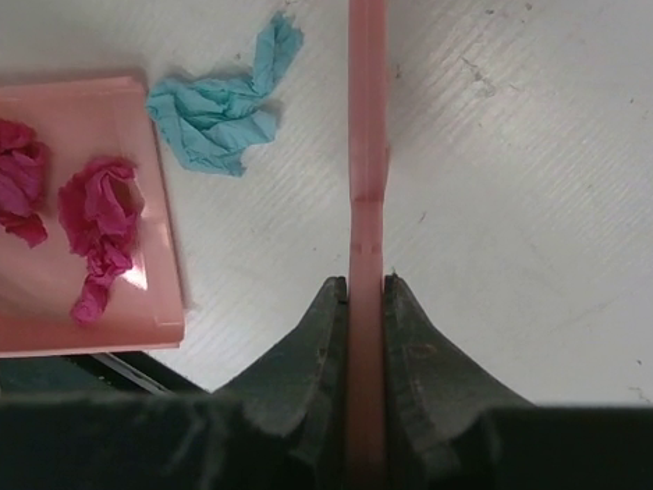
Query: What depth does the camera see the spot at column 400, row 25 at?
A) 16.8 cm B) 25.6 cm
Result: B) 25.6 cm
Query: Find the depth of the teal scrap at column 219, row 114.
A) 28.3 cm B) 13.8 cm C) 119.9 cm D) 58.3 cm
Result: A) 28.3 cm
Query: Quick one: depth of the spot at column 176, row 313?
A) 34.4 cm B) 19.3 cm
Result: A) 34.4 cm
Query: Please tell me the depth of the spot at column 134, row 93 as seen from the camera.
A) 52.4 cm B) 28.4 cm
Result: B) 28.4 cm
